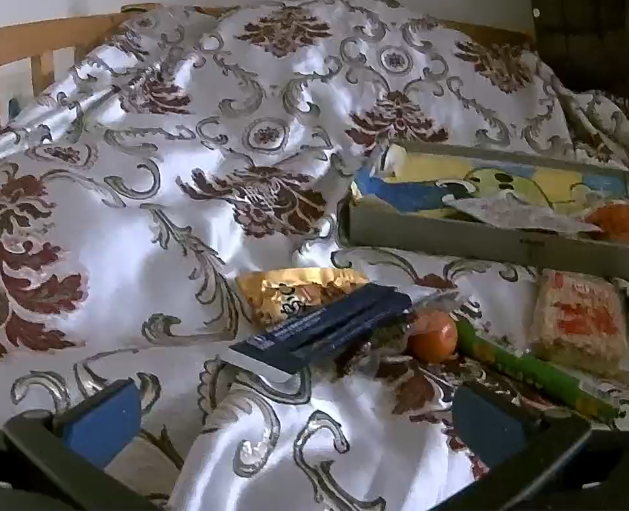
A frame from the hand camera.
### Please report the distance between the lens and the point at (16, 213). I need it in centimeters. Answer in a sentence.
Along the camera's viewing axis, the point at (16, 213) is 29.1 centimeters out.

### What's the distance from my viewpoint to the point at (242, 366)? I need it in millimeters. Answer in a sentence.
Looking through the camera, the point at (242, 366) is about 244 millimeters away.

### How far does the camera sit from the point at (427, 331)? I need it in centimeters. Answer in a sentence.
Along the camera's viewing axis, the point at (427, 331) is 30.3 centimeters out.

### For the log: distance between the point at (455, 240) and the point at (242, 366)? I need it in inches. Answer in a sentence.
The distance of the point at (455, 240) from the point at (242, 366) is about 9.9 inches.

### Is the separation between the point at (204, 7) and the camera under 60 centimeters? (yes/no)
no

